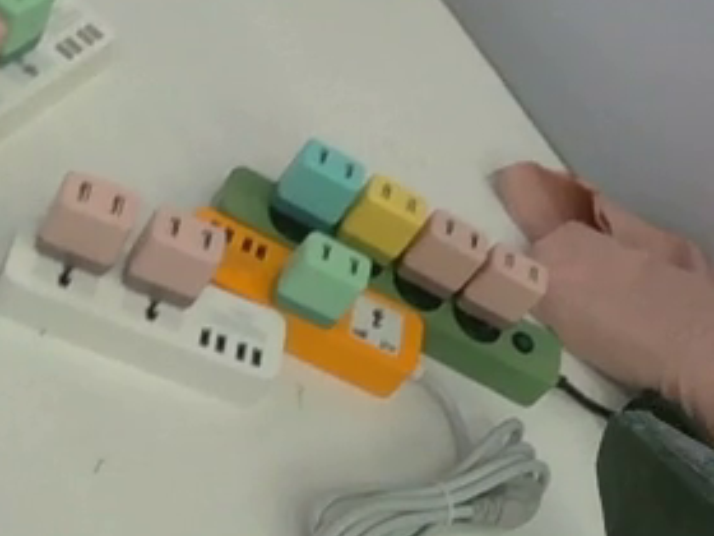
- the spot at pixel (281, 49) distance from viewpoint: 0.819 metres
- the spot at pixel (177, 493) observed depth: 0.562 metres
- camera-to-spot at pixel (416, 126) distance: 0.849 metres
- range to the spot at pixel (256, 287): 0.629 metres
- the spot at pixel (427, 169) camera distance: 0.825 metres
- viewer distance to the spot at pixel (682, 213): 0.947 metres
- straight-line distance the spot at pixel (256, 287) to the spot at pixel (682, 213): 0.462 metres
- the spot at pixel (8, 241) camera distance: 0.599 metres
